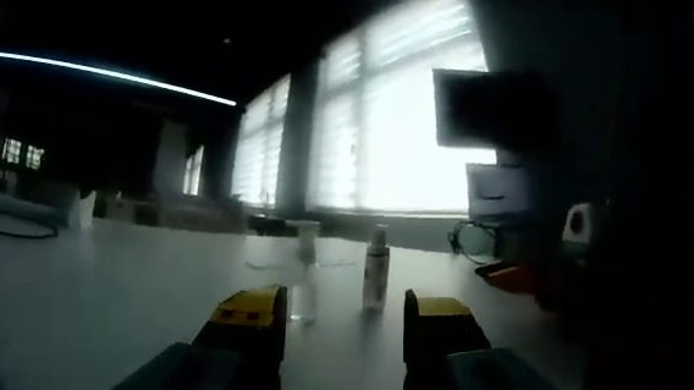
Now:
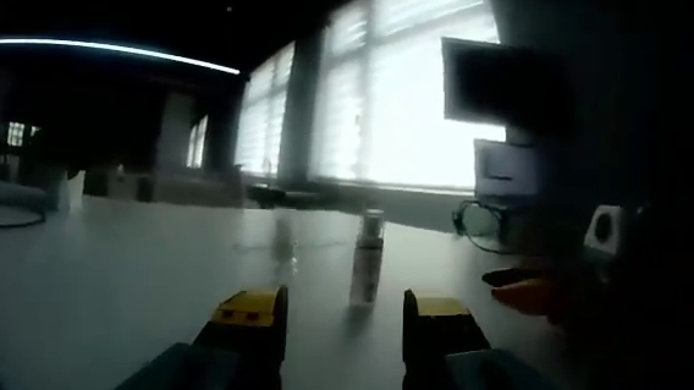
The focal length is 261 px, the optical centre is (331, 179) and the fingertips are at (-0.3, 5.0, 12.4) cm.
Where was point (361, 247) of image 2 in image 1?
[371, 254]
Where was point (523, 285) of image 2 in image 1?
[511, 270]
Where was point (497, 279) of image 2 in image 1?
[489, 270]
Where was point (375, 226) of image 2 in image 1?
[383, 237]
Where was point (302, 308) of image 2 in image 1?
[306, 320]
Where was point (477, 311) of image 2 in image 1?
[476, 310]
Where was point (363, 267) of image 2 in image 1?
[374, 271]
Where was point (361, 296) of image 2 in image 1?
[372, 298]
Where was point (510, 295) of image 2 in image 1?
[499, 279]
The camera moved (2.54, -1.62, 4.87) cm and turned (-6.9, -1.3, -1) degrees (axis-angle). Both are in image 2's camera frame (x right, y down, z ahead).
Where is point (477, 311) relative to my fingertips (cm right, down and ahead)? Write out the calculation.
Same point in image 1: (476, 310)
Lens distortion: significant, but it mostly cancels in the depth
Corrected for the turn = (476, 310) rotated by (6.9, 1.3, 1) degrees = (474, 276)
Parallax in y = 276 - 311 = -35 px
Pixels from centre = 276 - 179 = 97 px
Depth = (focal length × move down - pixels from centre × move ahead) / parallax = (261 × (-1.62) - 97 × 4.87) / (-35) = (-422.82 - 472.39) / (-35) = -895.21 / (-35) = 25.6 cm
Right of the camera ≈ 18.1 cm
Down from the camera ≈ 16.4 cm
From the fingertips = (right, down, depth) - fingertips = (18.1, 16.4, 25.6) - (-0.3, 5.0, 12.4) = (18.4, 11.4, 13.2) cm
Between the fingers? no
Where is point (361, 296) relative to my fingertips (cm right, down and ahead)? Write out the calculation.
Same point in image 1: (372, 298)
Lens distortion: too large to triangulate
Depth ≈ 28.5 cm
Right of the camera ≈ 3.5 cm
Down from the camera ≈ 13.9 cm
From the fingertips = (right, down, depth) - fingertips = (3.5, 13.9, 28.5) - (-0.3, 5.0, 12.4) = (3.8, 8.9, 16.1) cm
Between the fingers? no
